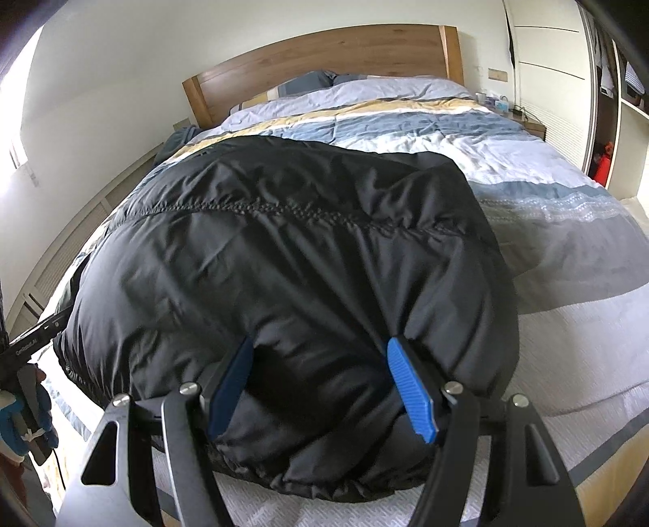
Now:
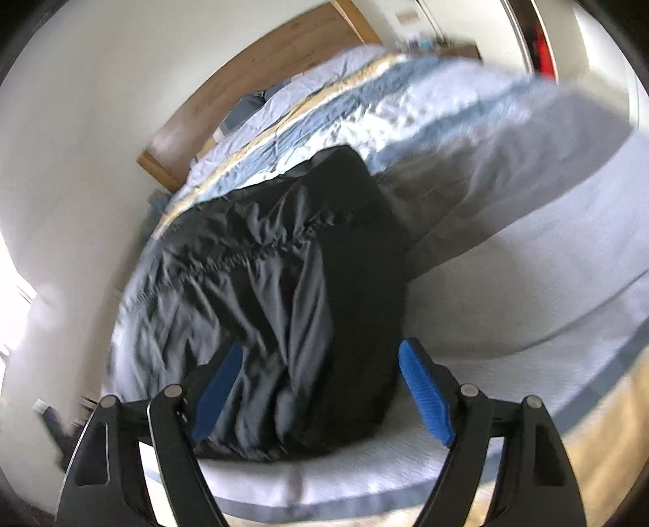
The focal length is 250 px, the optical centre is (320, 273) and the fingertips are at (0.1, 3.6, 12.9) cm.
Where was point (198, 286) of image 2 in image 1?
[273, 228]
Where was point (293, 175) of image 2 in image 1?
[399, 161]
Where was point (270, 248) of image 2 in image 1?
[388, 226]
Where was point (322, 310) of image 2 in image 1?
[490, 323]
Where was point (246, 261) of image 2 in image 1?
[354, 227]
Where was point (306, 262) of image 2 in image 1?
[454, 261]
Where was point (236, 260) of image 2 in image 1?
[337, 219]
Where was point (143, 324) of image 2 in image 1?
[155, 242]
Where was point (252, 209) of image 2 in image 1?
[367, 172]
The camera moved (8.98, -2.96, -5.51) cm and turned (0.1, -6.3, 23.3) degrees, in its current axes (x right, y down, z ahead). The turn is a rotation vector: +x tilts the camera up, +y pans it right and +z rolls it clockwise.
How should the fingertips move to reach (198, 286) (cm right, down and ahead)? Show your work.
In image 1: (273, 228)
Lens distortion: too large to triangulate
Depth by eye ≈ 20.9 cm
Right of the camera ≈ -11.2 cm
Down from the camera ≈ 1.2 cm
Offset = (right, down, depth) − fingertips = (-11.2, 1.2, 20.9) − (0.1, 3.6, 12.9) = (-11.3, -2.4, 8.0) cm
If I closed now, would that point be between the fingertips? no
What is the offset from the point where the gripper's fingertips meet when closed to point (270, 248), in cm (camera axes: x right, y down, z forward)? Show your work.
In image 1: (388, 226)
Lens distortion: small
Without the rotation = (388, 226) rotated by (-0.1, 6.3, -23.3) degrees = (392, 196)
Shift in x = 392 − 270 = 122 px
Pixels from centre = 392 − 320 = 72 px
Depth = (focal length × move right − pixels from centre × move ahead) / shift = (250 × 8.98 − 72 × (-5.51)) / 122 = (2245 − (-396.72)) / 122 = 2641.72 / 122 = 21.7 cm
Right of the camera = (x − centre x) × depth / focal length = (270 − 320) × 21.7 / 250 = -4.3 cm
Down from the camera = (y − centre y) × depth / focal length = (248 − 273) × 21.7 / 250 = -2.2 cm
Offset = (right, down, depth) − fingertips = (-4.3, -2.2, 21.7) − (0.1, 3.6, 12.9) = (-4.4, -5.8, 8.8) cm
If I closed now, would that point be between the fingertips? no
